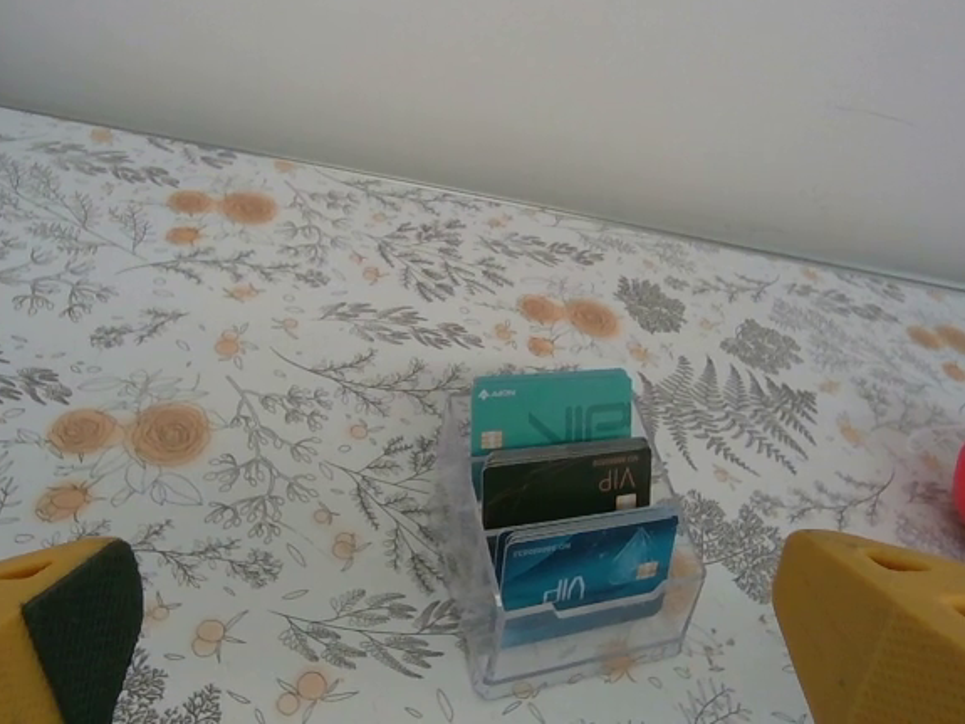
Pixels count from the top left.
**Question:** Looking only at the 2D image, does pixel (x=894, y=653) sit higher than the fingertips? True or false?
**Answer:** false

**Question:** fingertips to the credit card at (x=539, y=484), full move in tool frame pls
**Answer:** 4.1 centimetres to the right, 12.4 centimetres down, 17.1 centimetres forward

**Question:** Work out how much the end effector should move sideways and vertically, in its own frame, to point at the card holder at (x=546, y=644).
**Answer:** 4.3 centimetres to the right, 18.4 centimetres down

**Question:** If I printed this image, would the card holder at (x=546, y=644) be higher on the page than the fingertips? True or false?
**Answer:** false

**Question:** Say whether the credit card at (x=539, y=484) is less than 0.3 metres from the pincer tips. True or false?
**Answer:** true

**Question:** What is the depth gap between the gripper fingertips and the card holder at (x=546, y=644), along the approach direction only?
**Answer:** 13.4 centimetres

